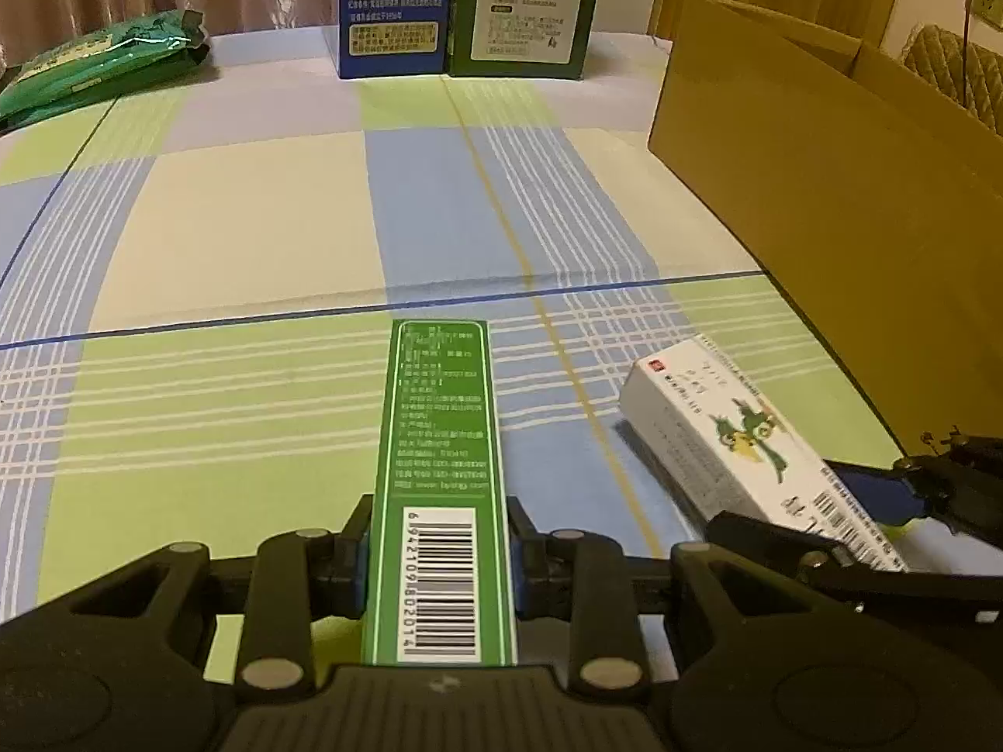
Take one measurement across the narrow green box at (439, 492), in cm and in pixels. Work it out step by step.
Actual span ≈ 2.8 cm
Edge pixels: (375, 491), (503, 493)
Span in the image = √((503 − 375)² + (493 − 491)²) = 128 px
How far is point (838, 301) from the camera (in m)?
0.253
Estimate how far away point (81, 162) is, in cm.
33.8
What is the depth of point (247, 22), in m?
1.163
